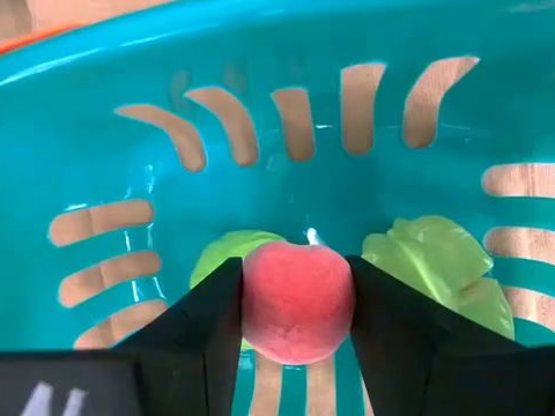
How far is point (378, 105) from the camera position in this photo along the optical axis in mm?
152

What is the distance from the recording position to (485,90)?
5.17 inches

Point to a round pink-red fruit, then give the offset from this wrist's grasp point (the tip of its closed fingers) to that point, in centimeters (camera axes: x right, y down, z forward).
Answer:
(297,294), offset (-0.2, 0.2, -2.0)

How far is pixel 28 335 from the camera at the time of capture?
0.137 meters

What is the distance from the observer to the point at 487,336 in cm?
6.4

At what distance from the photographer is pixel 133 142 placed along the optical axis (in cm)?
16.0

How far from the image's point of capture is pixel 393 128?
162mm

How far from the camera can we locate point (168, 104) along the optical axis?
0.431ft

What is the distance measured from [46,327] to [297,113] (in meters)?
0.134

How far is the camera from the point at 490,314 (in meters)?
0.139

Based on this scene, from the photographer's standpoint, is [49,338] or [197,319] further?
[49,338]

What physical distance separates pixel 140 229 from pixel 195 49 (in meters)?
0.127

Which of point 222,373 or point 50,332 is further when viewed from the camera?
point 50,332

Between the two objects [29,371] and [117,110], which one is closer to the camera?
[29,371]

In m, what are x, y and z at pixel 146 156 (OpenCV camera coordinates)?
(-0.062, -0.024, 0.174)

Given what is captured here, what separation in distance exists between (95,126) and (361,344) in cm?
11.5

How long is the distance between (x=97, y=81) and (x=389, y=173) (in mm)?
125

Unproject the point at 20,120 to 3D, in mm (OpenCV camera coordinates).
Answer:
(-77, -26, 109)
